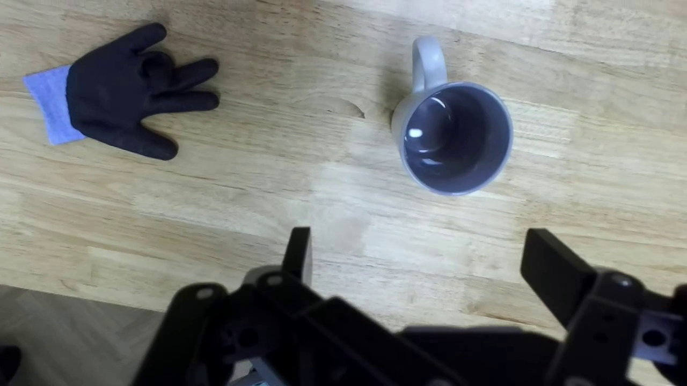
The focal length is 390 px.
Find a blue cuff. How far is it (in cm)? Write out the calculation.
Location: (56, 104)
Opposite edges: (46, 70), (61, 143)
Apparent size = √((61 - 46)² + (143 - 70)²) = 75 px
True size ≈ 7.3 cm
Depth = focal length · true size / apparent size = 390 · 7.3 / 75 = 38.0 cm
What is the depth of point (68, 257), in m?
0.459
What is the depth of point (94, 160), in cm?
42.7
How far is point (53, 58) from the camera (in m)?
0.396
